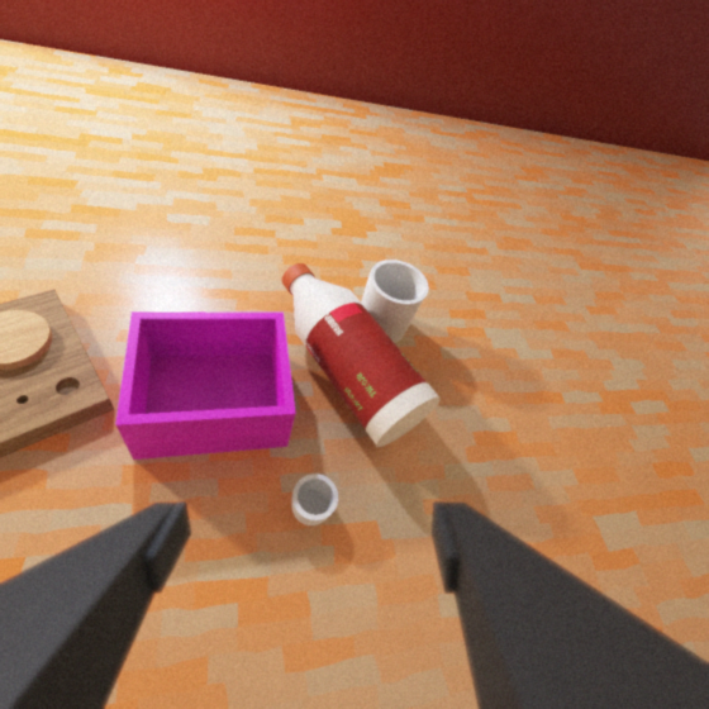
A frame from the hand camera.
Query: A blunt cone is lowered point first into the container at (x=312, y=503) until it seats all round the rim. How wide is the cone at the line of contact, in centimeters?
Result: 2.6
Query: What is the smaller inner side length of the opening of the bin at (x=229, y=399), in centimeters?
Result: 8.1
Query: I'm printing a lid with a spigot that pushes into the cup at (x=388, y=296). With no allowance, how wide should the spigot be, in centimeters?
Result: 5.0
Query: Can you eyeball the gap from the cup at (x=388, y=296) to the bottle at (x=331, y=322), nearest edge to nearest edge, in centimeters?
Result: 0.8
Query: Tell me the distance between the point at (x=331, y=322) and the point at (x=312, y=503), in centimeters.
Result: 14.5
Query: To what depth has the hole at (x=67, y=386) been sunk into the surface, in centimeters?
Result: 0.5
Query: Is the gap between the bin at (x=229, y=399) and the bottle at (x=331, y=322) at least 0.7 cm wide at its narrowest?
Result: Yes
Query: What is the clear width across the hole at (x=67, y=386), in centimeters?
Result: 1.6
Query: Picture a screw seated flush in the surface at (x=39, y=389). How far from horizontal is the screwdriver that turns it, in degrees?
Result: 90
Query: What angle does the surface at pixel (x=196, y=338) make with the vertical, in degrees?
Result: 0
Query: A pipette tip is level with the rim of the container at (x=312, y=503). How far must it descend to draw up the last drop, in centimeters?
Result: 2.0
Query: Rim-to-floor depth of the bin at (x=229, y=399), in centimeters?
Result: 5.2
